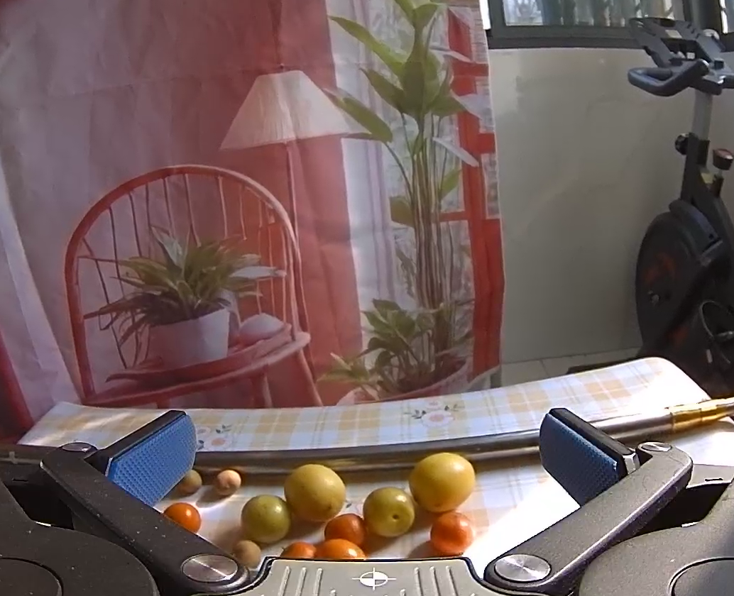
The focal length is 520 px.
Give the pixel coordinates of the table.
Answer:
(533,403)

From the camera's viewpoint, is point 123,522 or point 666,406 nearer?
point 123,522

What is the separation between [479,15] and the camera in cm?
100.8

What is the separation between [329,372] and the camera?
103.9 centimetres

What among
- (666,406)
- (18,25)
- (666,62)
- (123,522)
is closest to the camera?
(123,522)

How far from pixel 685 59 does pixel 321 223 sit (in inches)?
36.40

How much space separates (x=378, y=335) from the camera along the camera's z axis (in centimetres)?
107.6

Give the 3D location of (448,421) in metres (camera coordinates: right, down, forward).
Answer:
(0.097, 0.146, 0.613)

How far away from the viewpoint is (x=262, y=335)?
93.3cm

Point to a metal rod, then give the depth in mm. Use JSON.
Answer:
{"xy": [363, 456], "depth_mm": 528}

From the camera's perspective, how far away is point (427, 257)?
42.74 inches

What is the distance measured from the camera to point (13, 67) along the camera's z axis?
60.1cm

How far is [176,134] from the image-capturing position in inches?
30.09

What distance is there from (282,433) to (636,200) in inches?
51.88

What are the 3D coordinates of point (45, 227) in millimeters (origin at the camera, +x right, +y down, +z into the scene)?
(-487, -105, 694)

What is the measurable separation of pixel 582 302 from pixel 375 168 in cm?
90.7

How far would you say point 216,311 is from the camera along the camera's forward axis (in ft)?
2.870

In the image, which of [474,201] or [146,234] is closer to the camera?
[146,234]

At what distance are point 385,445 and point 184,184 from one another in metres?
0.520
